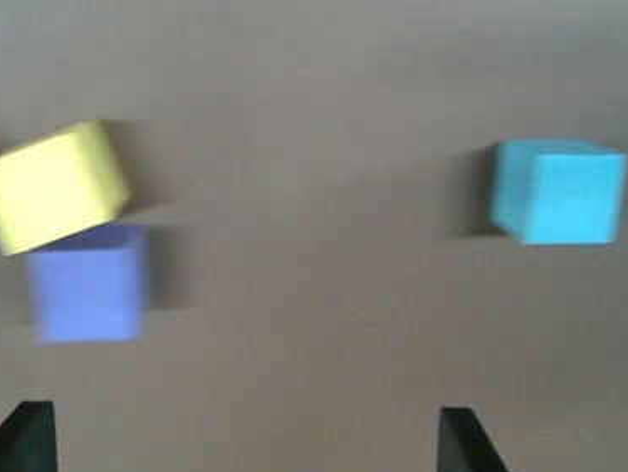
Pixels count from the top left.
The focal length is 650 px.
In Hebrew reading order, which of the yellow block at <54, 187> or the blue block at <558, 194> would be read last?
the yellow block
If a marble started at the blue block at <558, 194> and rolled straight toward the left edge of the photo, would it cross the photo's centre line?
yes
